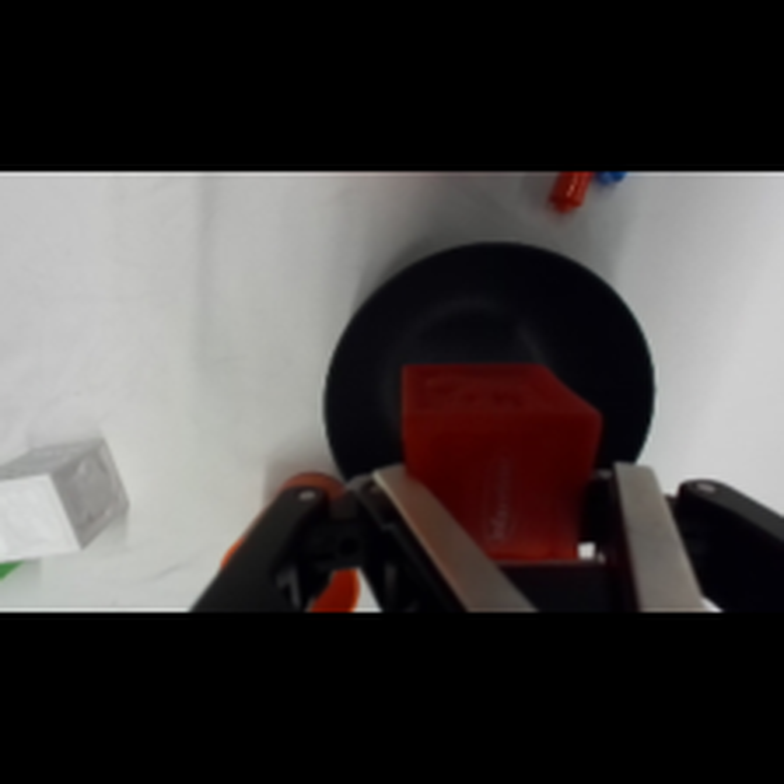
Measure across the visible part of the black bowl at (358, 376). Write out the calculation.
True span ≈ 16.8 cm
Opposite edges: (331, 364), (649, 350)
Apparent span = √((649 - 331)² + (364 - 350)²) = 318 px
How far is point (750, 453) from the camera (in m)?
0.300
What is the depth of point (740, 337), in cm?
27.7
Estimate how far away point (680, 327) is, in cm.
27.5
